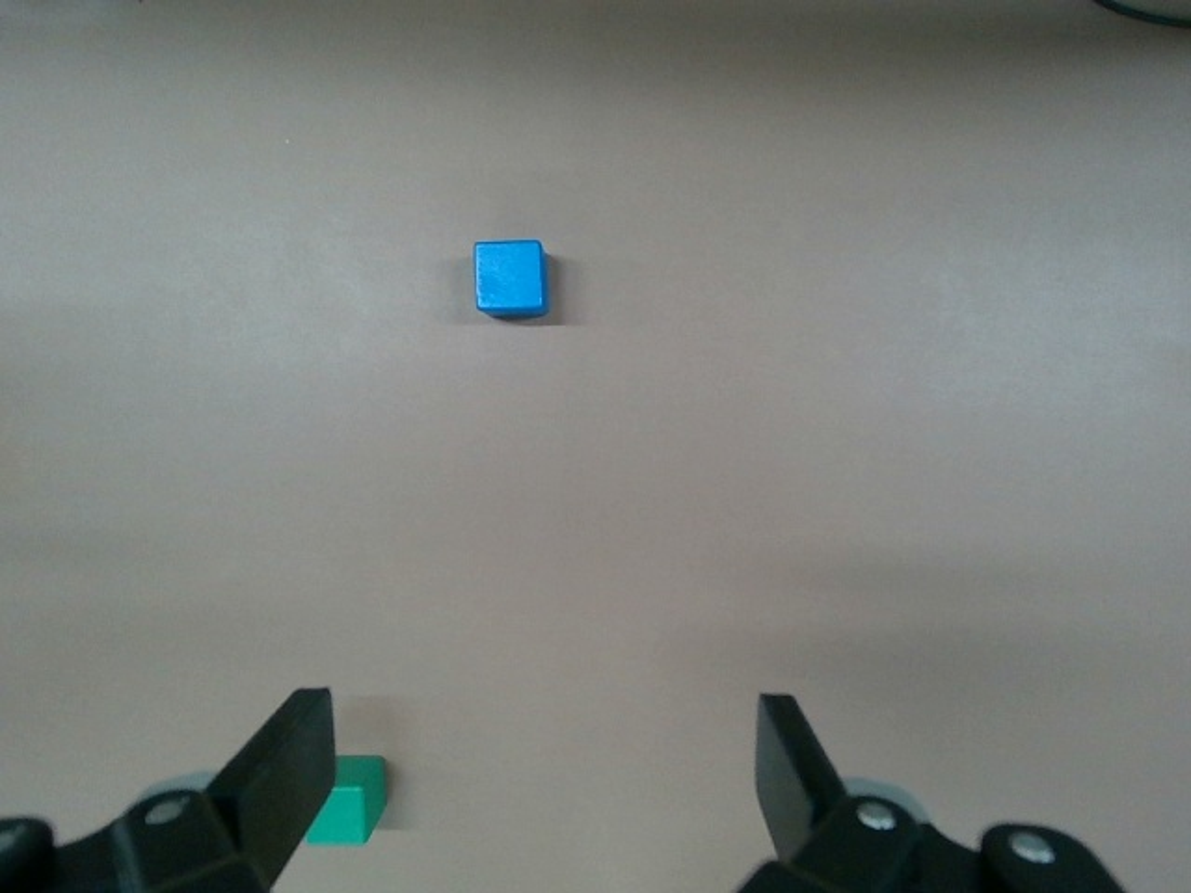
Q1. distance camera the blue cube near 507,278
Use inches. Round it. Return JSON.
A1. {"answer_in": 20}

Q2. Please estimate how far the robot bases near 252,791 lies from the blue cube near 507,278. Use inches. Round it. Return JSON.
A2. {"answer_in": 17}

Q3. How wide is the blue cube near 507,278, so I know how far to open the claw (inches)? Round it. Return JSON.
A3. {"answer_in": 2}

